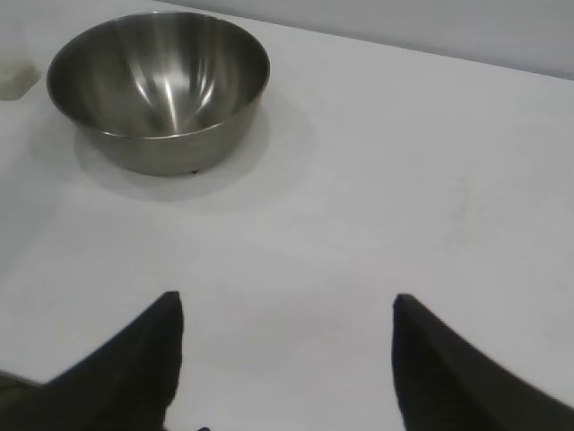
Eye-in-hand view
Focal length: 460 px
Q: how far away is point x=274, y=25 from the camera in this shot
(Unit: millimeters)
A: 693 mm
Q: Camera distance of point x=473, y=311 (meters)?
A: 0.382 m
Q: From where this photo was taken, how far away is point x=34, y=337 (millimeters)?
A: 355 mm
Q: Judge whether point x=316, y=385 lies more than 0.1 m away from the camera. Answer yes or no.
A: Yes
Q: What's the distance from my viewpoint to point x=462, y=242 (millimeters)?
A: 429 mm
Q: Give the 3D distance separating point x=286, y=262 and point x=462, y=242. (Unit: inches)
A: 6.5 in
